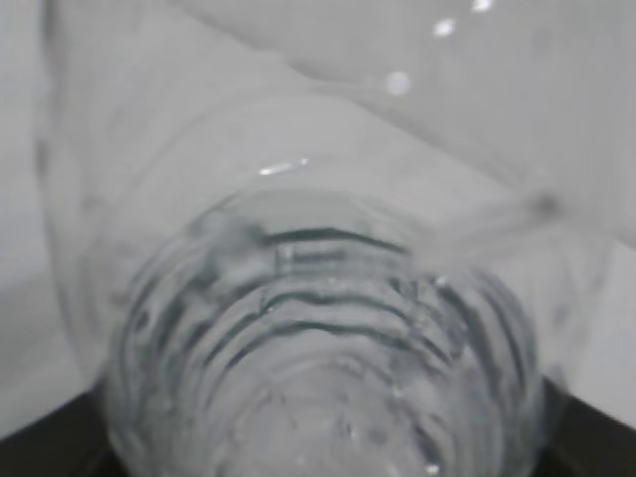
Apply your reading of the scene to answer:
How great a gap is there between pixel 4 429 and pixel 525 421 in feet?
0.844

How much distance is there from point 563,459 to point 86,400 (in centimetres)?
7.0

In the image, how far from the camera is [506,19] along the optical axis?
0.400 metres

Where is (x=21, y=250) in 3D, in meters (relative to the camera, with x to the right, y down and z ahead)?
(-0.194, 0.020, 0.320)

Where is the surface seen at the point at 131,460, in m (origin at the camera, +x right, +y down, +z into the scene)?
(-0.028, 0.036, 0.073)

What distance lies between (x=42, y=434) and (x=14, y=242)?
0.985 ft

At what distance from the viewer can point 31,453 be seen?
0.207ft

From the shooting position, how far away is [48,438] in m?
0.067

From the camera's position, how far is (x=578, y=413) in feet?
0.242

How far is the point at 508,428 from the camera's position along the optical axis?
77 mm

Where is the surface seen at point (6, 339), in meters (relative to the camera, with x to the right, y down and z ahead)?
(-0.176, 0.066, 0.275)

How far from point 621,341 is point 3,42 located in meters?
0.521

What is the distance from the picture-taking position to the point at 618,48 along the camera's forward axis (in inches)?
15.97

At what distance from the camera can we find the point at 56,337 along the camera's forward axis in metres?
0.281

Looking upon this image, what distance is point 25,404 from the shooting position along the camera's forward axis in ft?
0.817

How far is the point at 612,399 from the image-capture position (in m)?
0.306
